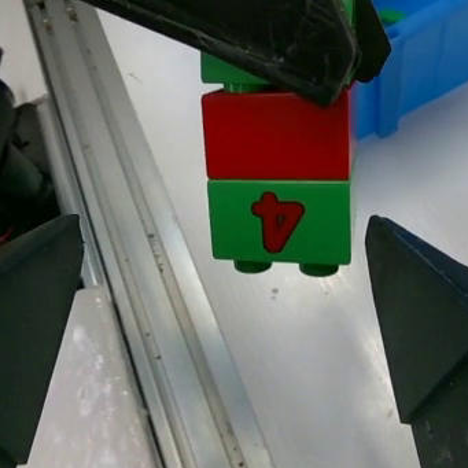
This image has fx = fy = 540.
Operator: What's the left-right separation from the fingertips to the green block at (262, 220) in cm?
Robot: 1.1 cm to the right
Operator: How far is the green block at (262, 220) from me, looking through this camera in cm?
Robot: about 12.3 cm
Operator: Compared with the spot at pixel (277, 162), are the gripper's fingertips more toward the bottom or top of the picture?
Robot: bottom
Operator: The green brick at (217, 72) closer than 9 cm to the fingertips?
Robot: yes
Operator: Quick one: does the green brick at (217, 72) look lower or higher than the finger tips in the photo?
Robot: higher
